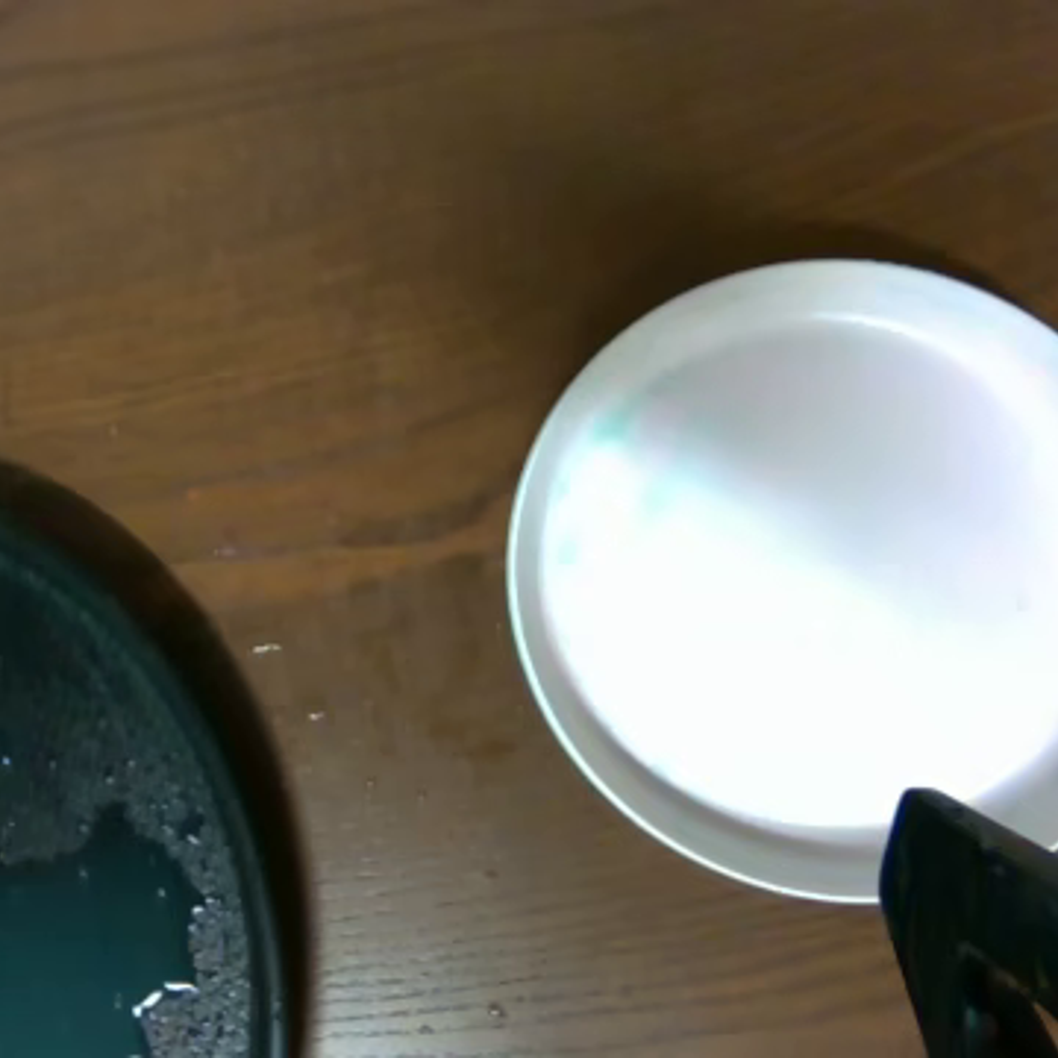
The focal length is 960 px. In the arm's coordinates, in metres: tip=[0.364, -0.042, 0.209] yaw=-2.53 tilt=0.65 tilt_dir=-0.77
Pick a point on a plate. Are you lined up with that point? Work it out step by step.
Plate: at (853, 553)
Spot straight below the gripper: (501, 776)
Gap right in the image ≈ 0.113 m
Gap up in the image ≈ 0.069 m
Image right, in the arm's axes = (cos(yaw), sin(yaw)) = (cos(-2.53), sin(-2.53)) = (-0.819, -0.574)
Image up, in the arm's axes = (-sin(yaw), cos(yaw)) = (0.574, -0.819)
Move = gap right × image right + gap up × image up = 0.113 × (-0.819, -0.574) + 0.069 × (0.574, -0.819) = (-0.053, -0.121) m
Goal = tip + move = (0.364, -0.042) + (-0.053, -0.121) = (0.311, -0.163) m
Distance to move = √((-0.053)² + (-0.121)²) = 0.132 m
Lined up (within 0.02 m)? 0.132 ≥ 0.02, so no
